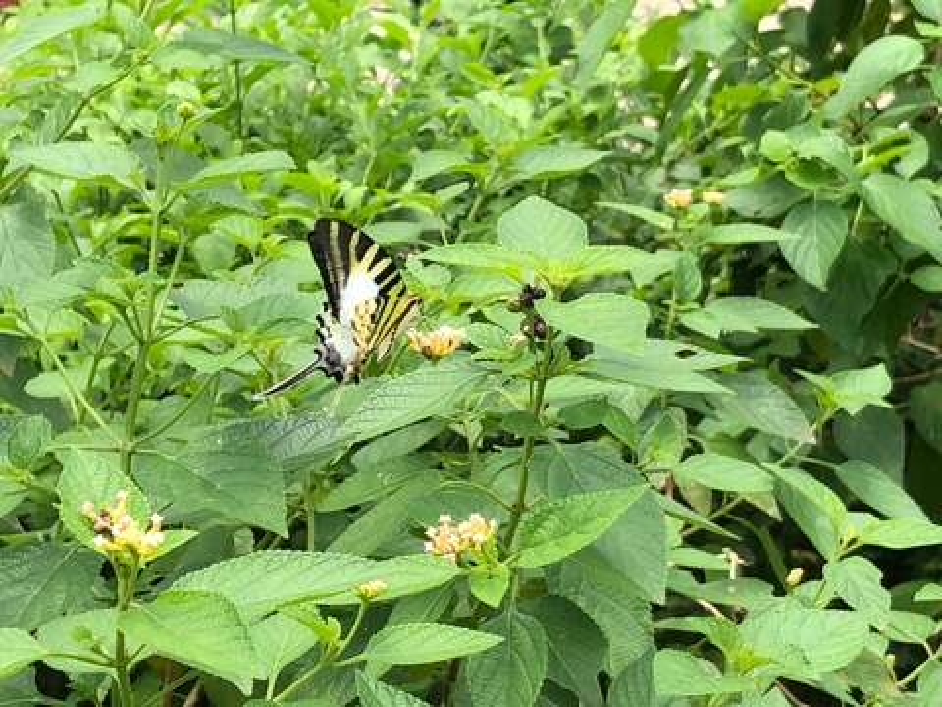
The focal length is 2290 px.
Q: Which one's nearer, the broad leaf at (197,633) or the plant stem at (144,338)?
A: broad leaf
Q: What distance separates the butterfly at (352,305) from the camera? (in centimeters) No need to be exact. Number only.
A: 74
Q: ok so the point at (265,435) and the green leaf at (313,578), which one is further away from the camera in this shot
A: point at (265,435)
